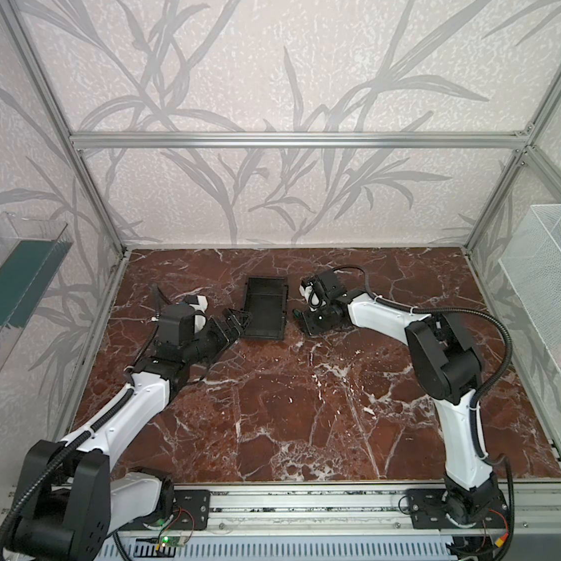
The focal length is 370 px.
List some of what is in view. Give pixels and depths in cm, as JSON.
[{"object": "black rectangular plastic bin", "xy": [248, 322], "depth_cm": 80.4}]
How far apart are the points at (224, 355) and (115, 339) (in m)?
0.311
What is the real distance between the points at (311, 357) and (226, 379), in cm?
22.9
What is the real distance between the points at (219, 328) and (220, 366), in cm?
24.6
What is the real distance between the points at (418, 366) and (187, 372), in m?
0.399
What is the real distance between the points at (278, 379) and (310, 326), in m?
0.158
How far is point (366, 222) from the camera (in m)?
1.213
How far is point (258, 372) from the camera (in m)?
0.955
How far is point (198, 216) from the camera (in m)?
1.185
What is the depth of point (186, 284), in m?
1.142
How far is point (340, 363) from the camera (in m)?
0.971
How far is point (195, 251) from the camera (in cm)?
122.7
